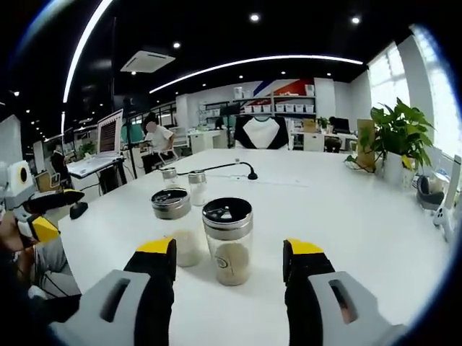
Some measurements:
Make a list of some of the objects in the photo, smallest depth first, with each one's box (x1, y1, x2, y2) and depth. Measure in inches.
- glass shaker jar: [202, 198, 253, 285], 5.3 in
- glass shaker jar: [152, 188, 201, 267], 6.8 in
- glass shaker jar: [188, 171, 206, 206], 14.7 in
- glass shaker jar: [162, 167, 179, 188], 16.7 in
- computer monitor: [97, 110, 123, 155], 24.6 in
- black and white chair: [235, 115, 289, 149], 49.3 in
- white air conditioner: [121, 50, 175, 74], 83.3 in
- cardboard box: [303, 119, 317, 133], 97.7 in
- green potted plant: [317, 117, 328, 130], 98.1 in
- white desk: [188, 130, 227, 154], 135.4 in
- white storage bin: [285, 104, 295, 112], 166.2 in
- white storage bin: [276, 105, 284, 112], 172.8 in

